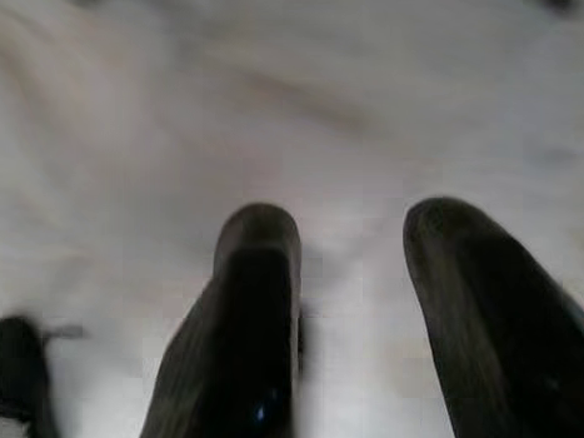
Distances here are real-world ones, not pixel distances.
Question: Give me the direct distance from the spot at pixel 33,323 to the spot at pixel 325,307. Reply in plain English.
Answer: The direct distance between the spot at pixel 33,323 and the spot at pixel 325,307 works out to 31.7 cm.

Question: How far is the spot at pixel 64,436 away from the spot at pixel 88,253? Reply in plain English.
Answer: The Euclidean distance from the spot at pixel 64,436 to the spot at pixel 88,253 measures 19.2 cm.

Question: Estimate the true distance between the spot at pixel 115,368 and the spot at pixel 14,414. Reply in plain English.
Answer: As the crow flies, the spot at pixel 115,368 to the spot at pixel 14,414 is 10.0 cm.

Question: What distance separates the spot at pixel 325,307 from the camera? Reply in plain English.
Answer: Along the camera's viewing axis, the spot at pixel 325,307 is 55.1 cm out.

